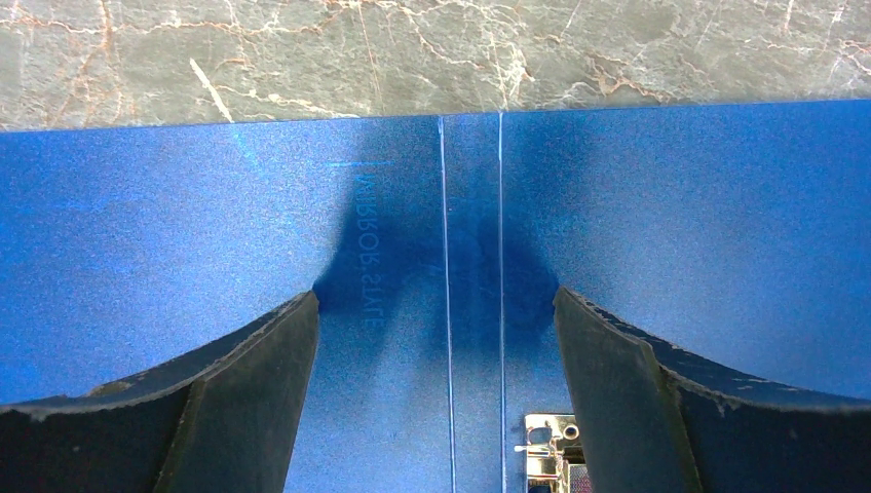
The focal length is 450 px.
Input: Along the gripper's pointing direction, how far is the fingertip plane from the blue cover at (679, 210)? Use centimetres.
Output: 1.6
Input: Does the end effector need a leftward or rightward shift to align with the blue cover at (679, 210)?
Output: right
